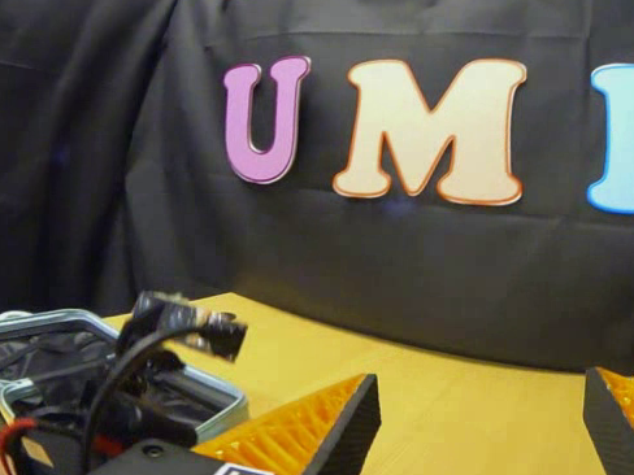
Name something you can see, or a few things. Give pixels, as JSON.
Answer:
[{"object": "open suitcase", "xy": [31, 358]}]

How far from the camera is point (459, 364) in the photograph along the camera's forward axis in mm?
738

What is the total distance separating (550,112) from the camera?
2.058 ft

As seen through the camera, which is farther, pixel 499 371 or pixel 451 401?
pixel 499 371

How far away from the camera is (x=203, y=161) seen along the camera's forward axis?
42.37 inches

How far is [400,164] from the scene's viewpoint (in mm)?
777

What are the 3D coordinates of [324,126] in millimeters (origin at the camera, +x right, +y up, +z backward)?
(6, 260, -861)

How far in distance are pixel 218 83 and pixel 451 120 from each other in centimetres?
65.3

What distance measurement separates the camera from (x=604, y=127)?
0.575 m

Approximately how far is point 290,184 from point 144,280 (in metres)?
0.712

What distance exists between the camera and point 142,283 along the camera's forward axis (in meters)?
1.310

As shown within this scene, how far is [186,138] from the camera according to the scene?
3.653ft

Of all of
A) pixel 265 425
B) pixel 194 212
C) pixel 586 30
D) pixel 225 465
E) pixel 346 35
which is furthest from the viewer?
pixel 194 212

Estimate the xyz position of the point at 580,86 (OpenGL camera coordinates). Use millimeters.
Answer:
(452, 311, -591)

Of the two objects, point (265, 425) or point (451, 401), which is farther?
point (451, 401)

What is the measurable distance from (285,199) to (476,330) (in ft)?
1.670

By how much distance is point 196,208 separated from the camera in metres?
1.120

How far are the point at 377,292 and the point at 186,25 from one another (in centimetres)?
104.9
